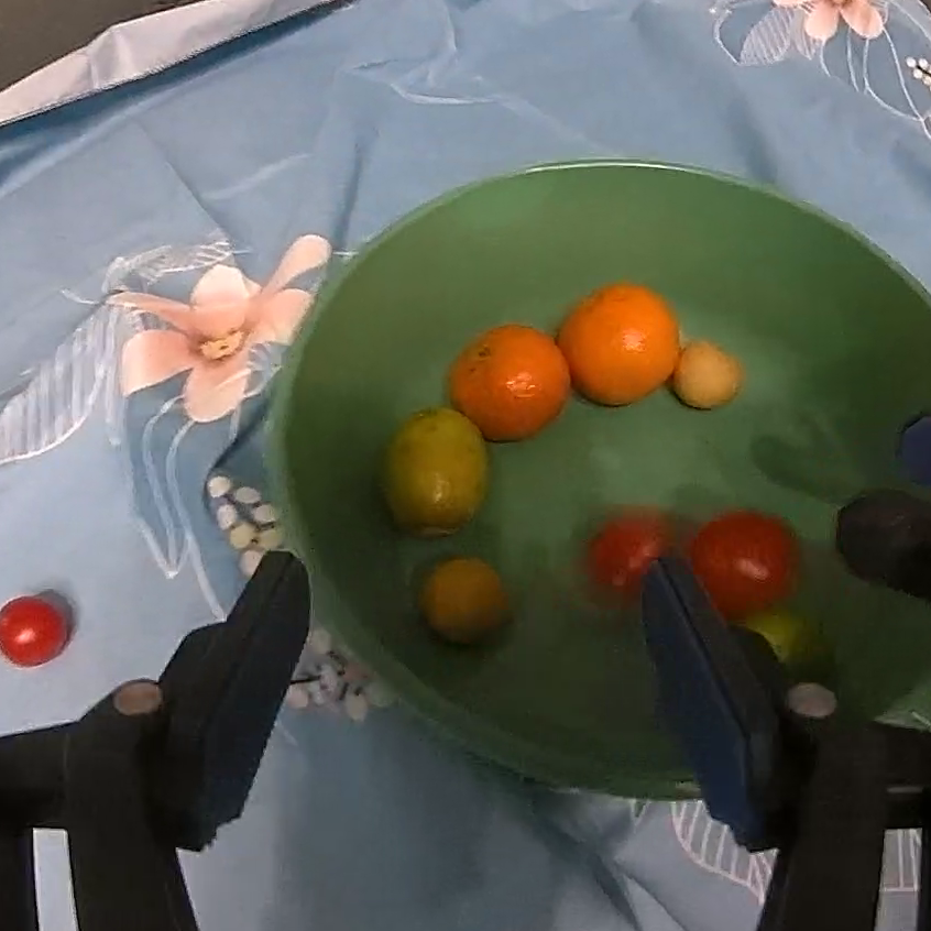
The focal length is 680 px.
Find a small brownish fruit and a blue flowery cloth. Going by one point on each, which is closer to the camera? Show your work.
Small brownish fruit: pixel (464, 599), depth ~ 19.1 cm
Blue flowery cloth: pixel (483, 41), depth ~ 44.8 cm
Compare the depths: 19.1 < 44.8
Closer: small brownish fruit
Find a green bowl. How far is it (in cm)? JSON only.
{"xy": [868, 294], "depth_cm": 20.3}
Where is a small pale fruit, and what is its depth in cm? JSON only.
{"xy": [707, 373], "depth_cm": 24.0}
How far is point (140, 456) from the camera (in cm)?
22.6
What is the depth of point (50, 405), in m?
0.24
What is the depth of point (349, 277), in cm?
19.7
